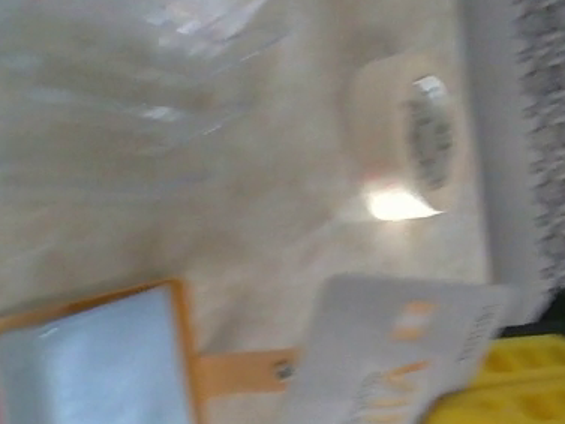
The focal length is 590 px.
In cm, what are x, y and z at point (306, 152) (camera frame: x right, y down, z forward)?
(1.5, -3.6, 36.2)

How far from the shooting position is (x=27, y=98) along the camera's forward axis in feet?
0.725

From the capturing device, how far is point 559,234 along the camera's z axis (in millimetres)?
632

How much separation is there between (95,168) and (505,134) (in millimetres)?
525

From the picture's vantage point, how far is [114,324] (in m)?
0.227

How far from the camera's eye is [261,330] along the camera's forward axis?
31.4 centimetres

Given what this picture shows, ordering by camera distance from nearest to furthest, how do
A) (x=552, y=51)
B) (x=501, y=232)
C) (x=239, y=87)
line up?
(x=239, y=87), (x=552, y=51), (x=501, y=232)

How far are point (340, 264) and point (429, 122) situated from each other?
0.475 ft

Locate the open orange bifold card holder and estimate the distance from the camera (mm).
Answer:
[9,399], 193 mm

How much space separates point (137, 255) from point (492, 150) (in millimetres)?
513

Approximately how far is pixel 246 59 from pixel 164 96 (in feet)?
0.221

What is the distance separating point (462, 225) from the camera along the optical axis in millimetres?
561

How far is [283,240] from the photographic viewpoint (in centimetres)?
33.6

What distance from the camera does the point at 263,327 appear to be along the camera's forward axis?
31.4 cm

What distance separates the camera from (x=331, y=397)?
141 mm

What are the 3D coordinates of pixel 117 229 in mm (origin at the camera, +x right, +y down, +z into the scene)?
(-68, 8, 247)

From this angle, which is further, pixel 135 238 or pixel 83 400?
pixel 135 238

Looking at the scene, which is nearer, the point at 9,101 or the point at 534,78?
the point at 9,101
